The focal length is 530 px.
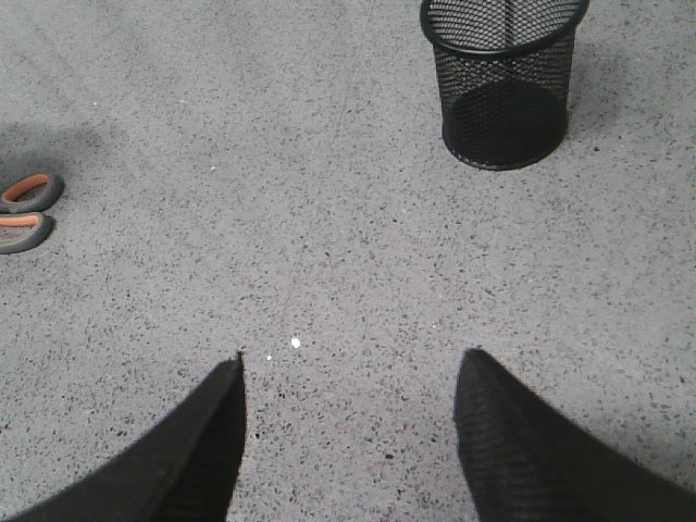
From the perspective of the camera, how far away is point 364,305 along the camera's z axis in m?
0.32

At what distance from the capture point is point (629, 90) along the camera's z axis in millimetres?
360

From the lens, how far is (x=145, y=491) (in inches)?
2.69

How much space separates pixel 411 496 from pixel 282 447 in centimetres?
7.3

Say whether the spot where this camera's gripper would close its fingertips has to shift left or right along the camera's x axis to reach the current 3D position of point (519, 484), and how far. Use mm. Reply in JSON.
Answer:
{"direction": "right", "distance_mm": 24}

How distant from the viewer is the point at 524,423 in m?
0.08

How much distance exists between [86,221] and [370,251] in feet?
0.76

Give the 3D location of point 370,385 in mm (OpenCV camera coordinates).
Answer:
(10, 75, 292)

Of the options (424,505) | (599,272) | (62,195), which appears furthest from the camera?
(62,195)

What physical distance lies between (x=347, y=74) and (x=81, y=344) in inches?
11.19

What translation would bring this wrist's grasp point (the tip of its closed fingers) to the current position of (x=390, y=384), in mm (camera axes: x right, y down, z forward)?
(20, 41, 172)

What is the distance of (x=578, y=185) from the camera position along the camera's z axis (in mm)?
330

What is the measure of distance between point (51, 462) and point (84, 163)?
0.823 ft

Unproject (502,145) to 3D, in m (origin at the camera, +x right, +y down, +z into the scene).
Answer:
(0.095, -0.066, 0.338)

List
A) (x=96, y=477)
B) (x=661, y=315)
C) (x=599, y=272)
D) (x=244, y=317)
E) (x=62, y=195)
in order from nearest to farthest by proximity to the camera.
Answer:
1. (x=96, y=477)
2. (x=661, y=315)
3. (x=599, y=272)
4. (x=244, y=317)
5. (x=62, y=195)

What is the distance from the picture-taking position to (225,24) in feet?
1.72

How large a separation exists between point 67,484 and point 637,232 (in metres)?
0.35

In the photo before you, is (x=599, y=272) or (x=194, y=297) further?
(x=194, y=297)

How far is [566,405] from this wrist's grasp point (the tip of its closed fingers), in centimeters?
18.5

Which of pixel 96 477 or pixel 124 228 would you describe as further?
pixel 124 228

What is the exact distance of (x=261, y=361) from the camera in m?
0.32

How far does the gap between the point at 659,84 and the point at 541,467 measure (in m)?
0.36

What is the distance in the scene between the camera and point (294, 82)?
0.45m

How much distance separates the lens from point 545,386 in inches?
10.63

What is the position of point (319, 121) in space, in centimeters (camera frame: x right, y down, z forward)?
(-2.6, -10.1, 41.8)

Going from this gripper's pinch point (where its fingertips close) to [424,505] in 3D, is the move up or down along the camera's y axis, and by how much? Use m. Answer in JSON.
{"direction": "down", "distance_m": 0.089}

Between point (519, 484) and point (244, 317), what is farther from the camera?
point (244, 317)
